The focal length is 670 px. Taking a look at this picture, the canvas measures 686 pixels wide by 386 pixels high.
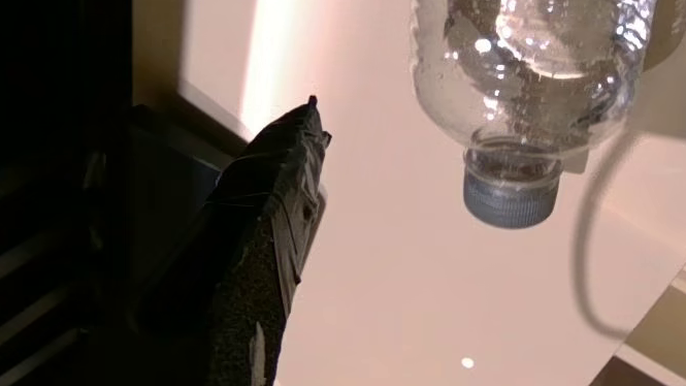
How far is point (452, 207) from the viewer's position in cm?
30.2

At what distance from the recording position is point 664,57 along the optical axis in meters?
0.22

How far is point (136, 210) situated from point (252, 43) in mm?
116

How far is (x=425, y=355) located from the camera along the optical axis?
370 mm

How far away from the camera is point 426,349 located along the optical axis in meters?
0.37

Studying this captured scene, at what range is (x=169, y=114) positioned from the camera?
37.2cm

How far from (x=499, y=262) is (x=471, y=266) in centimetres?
1.6

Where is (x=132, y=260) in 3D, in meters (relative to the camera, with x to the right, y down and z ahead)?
(-0.114, 0.037, 0.408)

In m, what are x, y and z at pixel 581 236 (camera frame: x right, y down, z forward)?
(0.101, 0.019, 0.274)

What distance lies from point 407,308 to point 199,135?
0.14 meters

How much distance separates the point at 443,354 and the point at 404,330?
0.02 meters

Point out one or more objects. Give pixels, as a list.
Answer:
- cap (512,196)

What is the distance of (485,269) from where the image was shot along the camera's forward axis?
1.025ft

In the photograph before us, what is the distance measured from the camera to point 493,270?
30.9 cm

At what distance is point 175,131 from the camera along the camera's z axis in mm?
343
